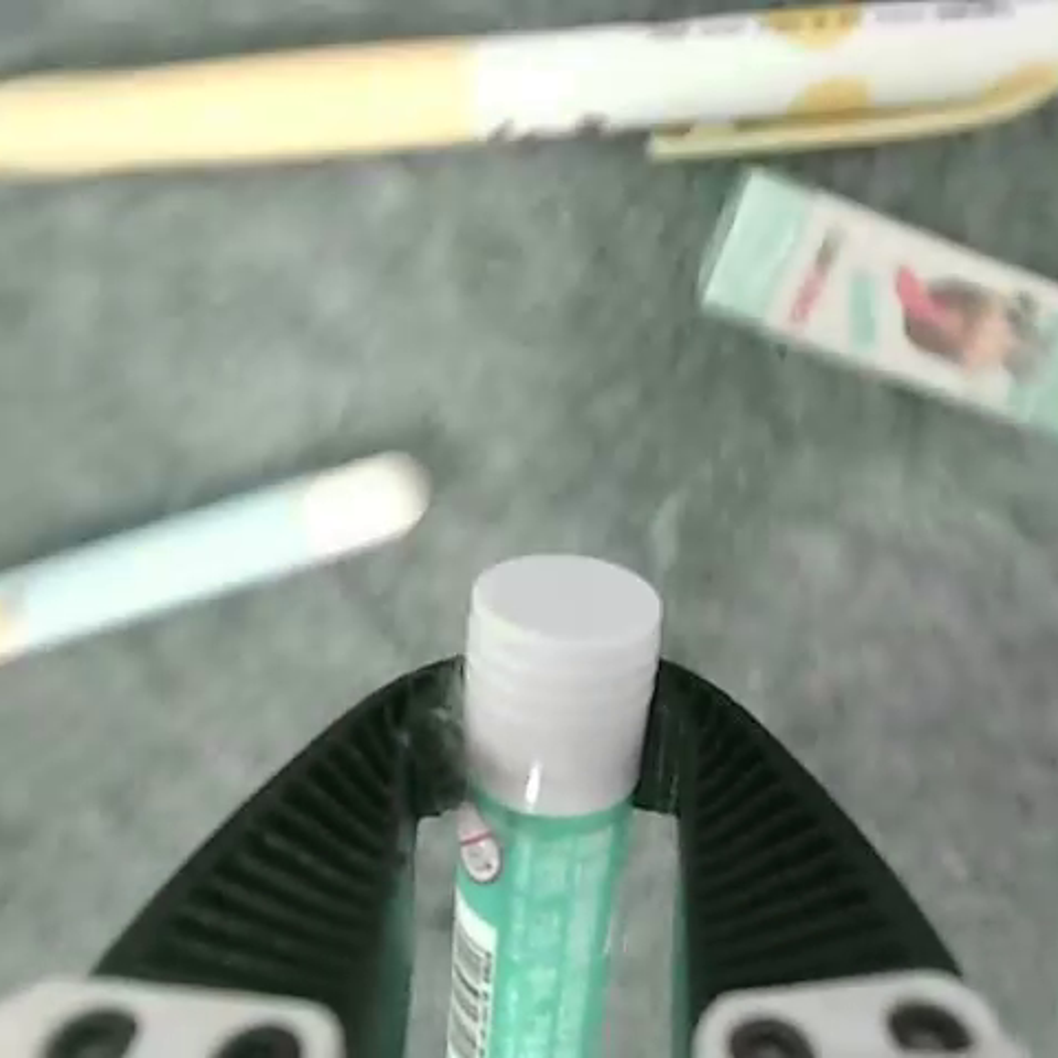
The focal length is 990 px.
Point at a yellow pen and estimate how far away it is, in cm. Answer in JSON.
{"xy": [439, 91], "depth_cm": 11.1}
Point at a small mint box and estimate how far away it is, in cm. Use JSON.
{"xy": [957, 314], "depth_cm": 11.6}
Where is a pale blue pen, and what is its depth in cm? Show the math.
Position in the image: (153, 569)
Edges: (139, 527), (164, 610)
Apparent span = sqrt((164 - 139)**2 + (610 - 527)**2) = 87 px
True span ~ 1.2 cm
Depth = focal length * true span / apparent span = 990 * 1.2 / 87 = 13.7 cm
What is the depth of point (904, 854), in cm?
17.5
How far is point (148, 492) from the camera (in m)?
0.145
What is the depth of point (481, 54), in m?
0.110
